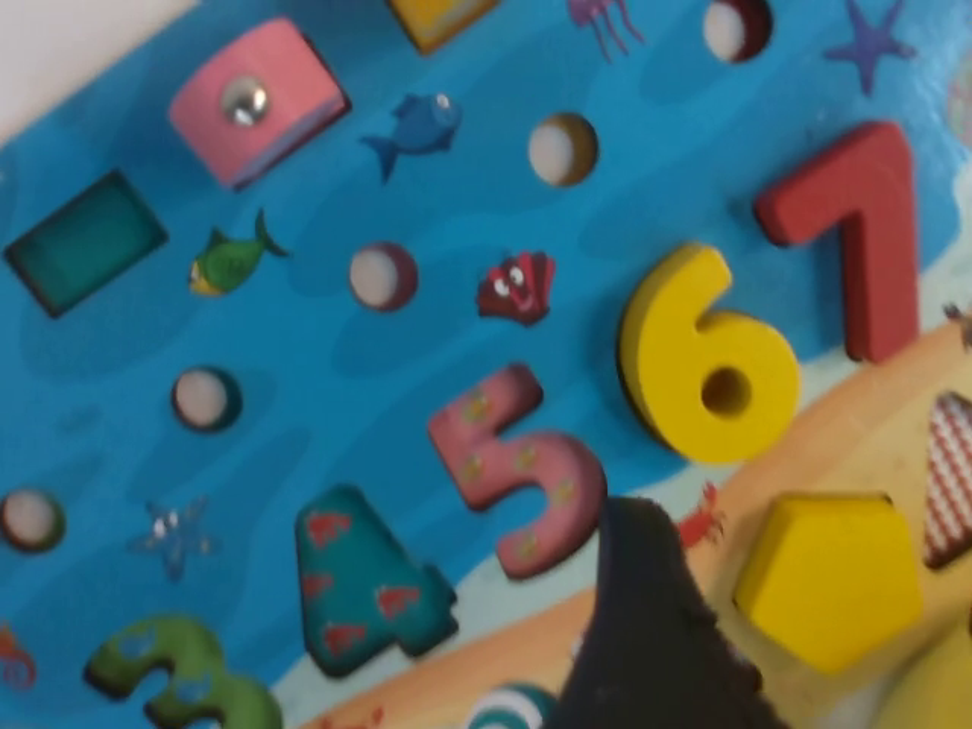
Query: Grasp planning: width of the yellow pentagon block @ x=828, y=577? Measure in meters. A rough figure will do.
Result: 0.03 m or so.
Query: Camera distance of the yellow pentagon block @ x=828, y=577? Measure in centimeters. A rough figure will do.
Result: About 18 cm.
